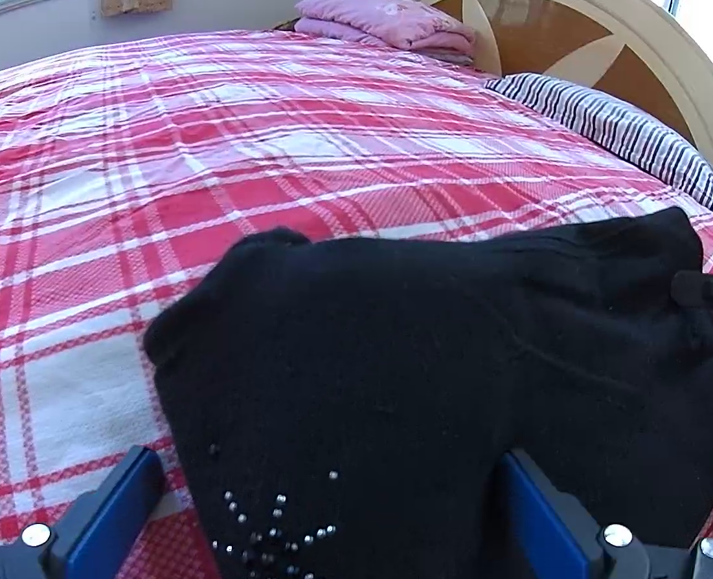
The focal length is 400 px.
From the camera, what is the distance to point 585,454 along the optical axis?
0.109m

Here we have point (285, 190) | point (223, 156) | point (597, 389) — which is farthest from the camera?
point (223, 156)

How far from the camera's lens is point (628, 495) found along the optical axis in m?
0.099

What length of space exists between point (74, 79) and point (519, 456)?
0.728 meters

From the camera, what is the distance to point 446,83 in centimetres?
68.7

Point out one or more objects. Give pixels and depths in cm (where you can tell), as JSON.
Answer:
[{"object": "red-and-white checked bedspread", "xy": [46, 232], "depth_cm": 16.0}, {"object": "folded pink blanket", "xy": [383, 22], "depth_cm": 100.6}, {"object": "striped pillow", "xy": [616, 131], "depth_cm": 63.7}, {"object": "curved headboard", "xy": [596, 18]}, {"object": "black pants", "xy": [402, 361]}]

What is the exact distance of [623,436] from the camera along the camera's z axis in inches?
4.45

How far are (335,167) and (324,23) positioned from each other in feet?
4.092

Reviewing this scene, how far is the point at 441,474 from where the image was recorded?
0.093 meters

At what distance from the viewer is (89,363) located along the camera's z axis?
0.363ft

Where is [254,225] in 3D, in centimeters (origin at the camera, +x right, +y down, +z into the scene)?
(-4.8, -3.1, 18.5)

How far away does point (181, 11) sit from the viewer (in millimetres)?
1542

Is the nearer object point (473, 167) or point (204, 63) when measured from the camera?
point (473, 167)

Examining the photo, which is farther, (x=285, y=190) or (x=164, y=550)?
(x=285, y=190)

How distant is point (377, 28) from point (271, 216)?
113.1cm

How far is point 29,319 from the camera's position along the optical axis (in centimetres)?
11.8

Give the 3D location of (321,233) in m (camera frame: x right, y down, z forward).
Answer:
(-0.016, -0.027, 0.187)

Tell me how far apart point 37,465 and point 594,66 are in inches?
52.80
